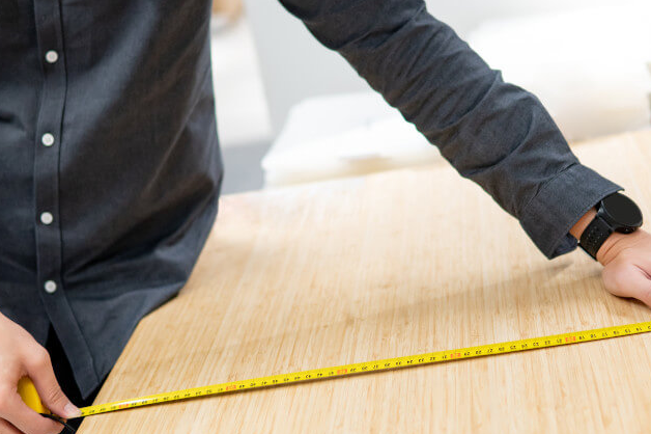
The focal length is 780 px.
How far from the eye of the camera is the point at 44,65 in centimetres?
119

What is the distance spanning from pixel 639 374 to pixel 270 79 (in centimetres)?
172

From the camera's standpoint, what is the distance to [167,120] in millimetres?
1271

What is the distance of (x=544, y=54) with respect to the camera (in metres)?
1.81

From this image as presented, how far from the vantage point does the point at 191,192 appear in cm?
139

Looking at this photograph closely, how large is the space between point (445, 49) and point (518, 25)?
938mm

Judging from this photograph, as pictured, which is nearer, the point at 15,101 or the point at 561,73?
the point at 15,101

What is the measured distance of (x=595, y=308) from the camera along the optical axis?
1.03 metres

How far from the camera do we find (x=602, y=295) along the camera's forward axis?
1.06 m

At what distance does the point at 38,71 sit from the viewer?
1.20 metres

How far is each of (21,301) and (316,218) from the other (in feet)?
1.85

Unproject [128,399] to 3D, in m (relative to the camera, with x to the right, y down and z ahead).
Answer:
(-0.27, 0.25, 1.07)

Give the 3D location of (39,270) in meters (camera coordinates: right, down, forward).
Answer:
(-0.45, 0.08, 1.25)

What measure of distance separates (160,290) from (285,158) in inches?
28.6

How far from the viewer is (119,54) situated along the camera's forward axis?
47.3 inches

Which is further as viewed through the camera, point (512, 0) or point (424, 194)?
point (512, 0)

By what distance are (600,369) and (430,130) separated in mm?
442

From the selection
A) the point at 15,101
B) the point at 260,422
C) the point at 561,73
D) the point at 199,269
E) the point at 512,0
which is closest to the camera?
the point at 260,422

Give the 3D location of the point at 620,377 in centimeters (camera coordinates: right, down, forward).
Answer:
(34, 19, 88)

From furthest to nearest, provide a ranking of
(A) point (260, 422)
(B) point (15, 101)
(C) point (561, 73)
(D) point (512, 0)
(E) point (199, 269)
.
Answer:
(D) point (512, 0) → (C) point (561, 73) → (E) point (199, 269) → (B) point (15, 101) → (A) point (260, 422)

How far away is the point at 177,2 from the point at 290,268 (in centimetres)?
48

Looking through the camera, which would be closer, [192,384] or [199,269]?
[192,384]

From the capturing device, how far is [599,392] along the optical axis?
2.85 feet
